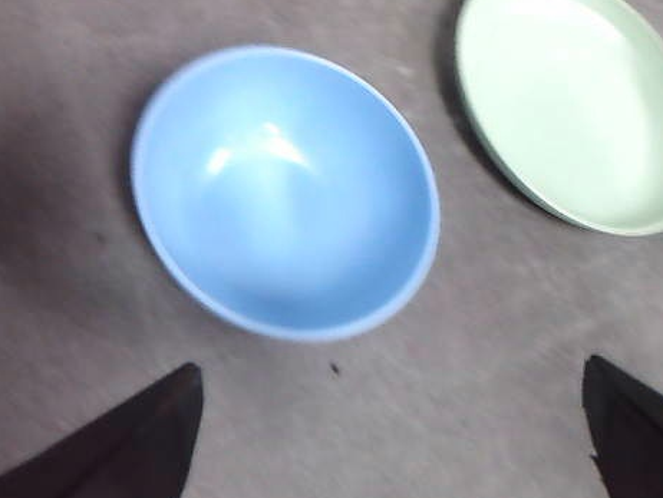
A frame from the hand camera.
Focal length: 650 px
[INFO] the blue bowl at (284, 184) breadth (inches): 6
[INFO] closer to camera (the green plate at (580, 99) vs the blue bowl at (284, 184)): blue bowl
